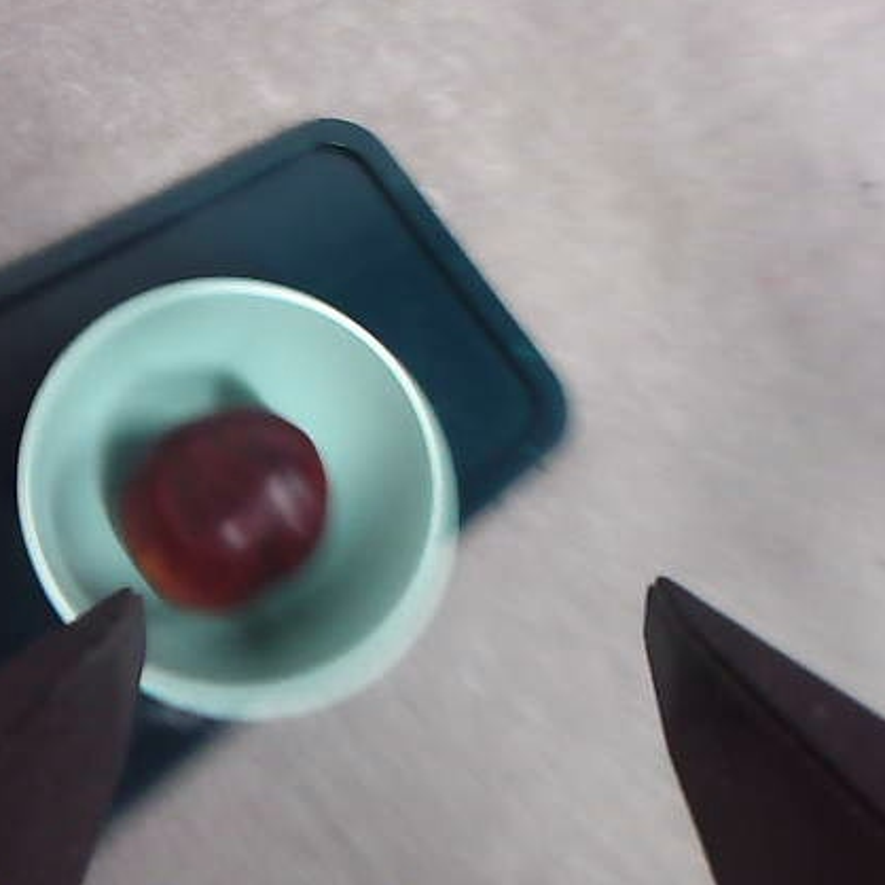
Query: If you counted objects on each side of the photo's vertical midline, which side's count, left or right, would include the plum?
Result: left
Query: Tapping the plum on its right edge sends it which way, away from the centre or toward the centre of the image?
Result: away from the centre
